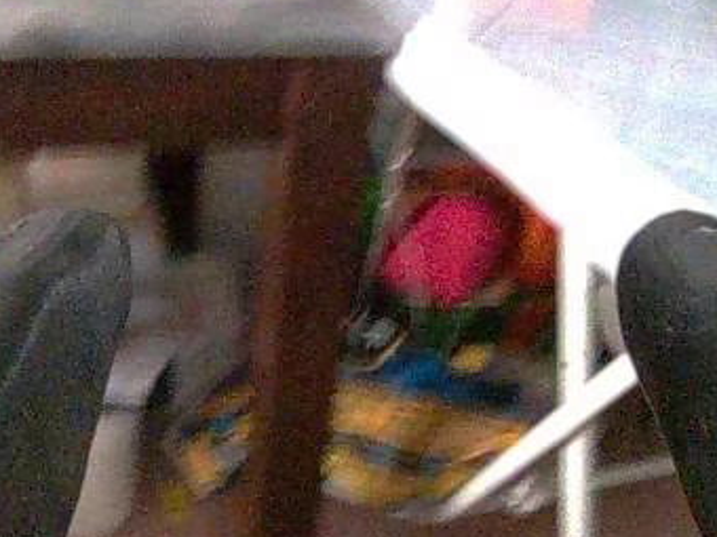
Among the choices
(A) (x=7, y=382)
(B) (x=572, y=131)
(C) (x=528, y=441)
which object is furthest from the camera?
(C) (x=528, y=441)

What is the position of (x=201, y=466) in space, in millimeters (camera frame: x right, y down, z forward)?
(-197, 245, 1066)

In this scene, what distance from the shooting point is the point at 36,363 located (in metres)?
0.07

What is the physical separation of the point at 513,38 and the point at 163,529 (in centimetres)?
79.3

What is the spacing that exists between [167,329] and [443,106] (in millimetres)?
573

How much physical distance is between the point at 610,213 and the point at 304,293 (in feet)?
1.10

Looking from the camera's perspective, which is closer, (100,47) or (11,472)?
(11,472)

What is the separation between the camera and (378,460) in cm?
94.3

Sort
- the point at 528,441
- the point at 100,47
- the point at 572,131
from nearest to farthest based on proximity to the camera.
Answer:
the point at 572,131, the point at 100,47, the point at 528,441

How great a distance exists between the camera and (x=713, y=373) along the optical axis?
3.11 inches

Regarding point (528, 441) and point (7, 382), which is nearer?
point (7, 382)

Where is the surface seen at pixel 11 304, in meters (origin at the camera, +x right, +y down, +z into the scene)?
(-0.029, 0.003, 0.071)

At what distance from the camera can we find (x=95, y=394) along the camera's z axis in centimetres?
8.9

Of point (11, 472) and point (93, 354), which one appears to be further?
point (93, 354)

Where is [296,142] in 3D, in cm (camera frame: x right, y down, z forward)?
(-4.4, -8.8, 58.3)

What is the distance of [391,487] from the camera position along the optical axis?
951mm

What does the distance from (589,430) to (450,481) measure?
218 mm

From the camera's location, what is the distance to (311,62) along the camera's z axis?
1.796 feet

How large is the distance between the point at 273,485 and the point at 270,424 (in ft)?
0.26

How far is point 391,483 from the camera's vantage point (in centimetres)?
94.8

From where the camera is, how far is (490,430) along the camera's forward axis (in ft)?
2.96

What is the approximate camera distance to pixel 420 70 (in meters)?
0.54

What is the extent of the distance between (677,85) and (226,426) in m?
0.71
